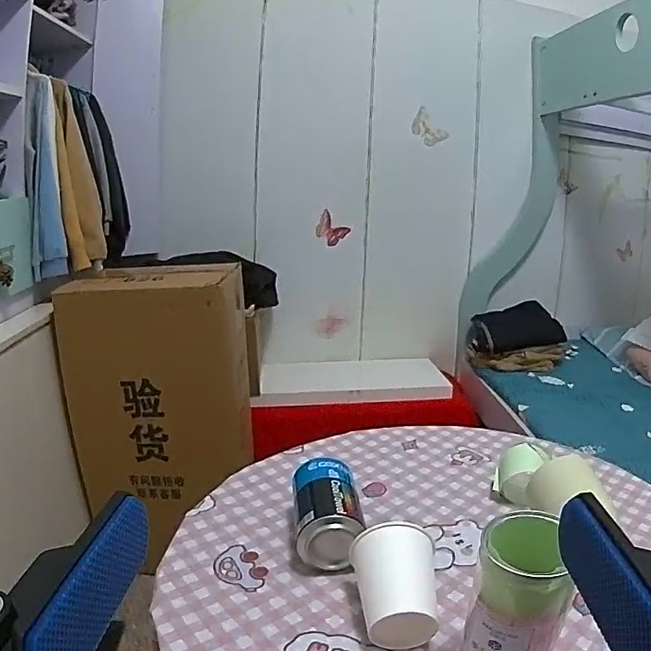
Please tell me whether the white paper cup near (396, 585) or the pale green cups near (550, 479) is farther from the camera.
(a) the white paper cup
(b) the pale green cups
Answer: (b) the pale green cups
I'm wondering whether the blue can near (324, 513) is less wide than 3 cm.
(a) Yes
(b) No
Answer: (b) No
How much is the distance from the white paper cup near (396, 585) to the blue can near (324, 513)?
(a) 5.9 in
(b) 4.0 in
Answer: (b) 4.0 in
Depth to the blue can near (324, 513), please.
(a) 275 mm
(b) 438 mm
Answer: (b) 438 mm
